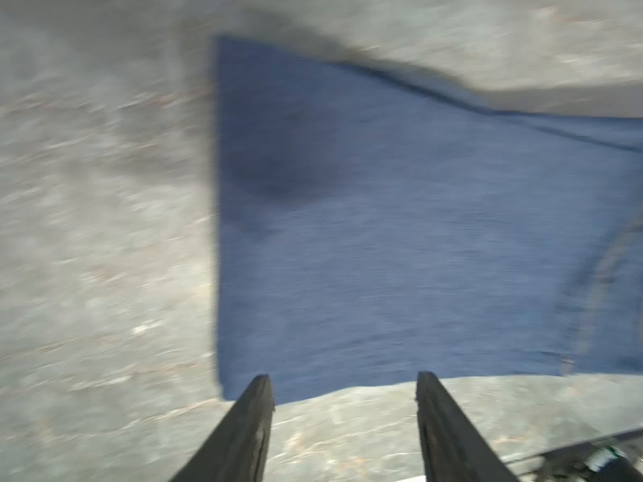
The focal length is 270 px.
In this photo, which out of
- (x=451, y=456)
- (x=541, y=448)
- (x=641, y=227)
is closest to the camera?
(x=451, y=456)

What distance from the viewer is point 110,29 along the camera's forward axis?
132 mm

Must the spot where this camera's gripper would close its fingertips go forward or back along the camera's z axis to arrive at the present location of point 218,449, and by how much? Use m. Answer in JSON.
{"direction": "back", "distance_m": 0.030}

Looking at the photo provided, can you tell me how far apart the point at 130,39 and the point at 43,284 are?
0.437 feet

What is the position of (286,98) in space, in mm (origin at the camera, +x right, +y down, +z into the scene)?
(-19, -74, 152)

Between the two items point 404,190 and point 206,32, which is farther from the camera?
point 404,190

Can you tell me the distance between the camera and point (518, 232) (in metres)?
0.203

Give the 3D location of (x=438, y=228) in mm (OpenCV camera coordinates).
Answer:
(85, -8, 190)

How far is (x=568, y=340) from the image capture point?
0.869ft

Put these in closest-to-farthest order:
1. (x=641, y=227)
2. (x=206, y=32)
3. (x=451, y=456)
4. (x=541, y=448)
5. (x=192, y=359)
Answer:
(x=451, y=456) < (x=206, y=32) < (x=192, y=359) < (x=641, y=227) < (x=541, y=448)

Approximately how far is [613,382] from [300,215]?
1.453 feet

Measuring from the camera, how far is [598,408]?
0.330 meters

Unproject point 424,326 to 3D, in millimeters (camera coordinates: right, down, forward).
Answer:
(86, 66, 219)

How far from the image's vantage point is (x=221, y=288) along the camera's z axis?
0.597ft

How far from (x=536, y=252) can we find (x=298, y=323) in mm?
199

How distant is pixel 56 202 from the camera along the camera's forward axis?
151 mm

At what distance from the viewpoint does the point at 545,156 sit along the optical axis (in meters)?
0.190

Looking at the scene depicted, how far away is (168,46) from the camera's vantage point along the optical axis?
13.7cm

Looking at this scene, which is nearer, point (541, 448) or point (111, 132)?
point (111, 132)

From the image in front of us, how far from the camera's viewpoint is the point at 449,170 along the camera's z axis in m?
0.179

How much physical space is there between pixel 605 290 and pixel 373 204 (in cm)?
25.9

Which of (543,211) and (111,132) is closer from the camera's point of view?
(111,132)

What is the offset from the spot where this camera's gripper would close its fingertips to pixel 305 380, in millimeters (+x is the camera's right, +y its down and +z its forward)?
(-17, 54, 123)

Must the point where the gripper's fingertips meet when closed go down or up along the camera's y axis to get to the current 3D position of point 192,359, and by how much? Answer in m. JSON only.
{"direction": "down", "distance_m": 0.027}

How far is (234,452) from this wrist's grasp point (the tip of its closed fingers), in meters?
0.038

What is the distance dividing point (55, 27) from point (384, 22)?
158 millimetres

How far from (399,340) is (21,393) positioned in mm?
253
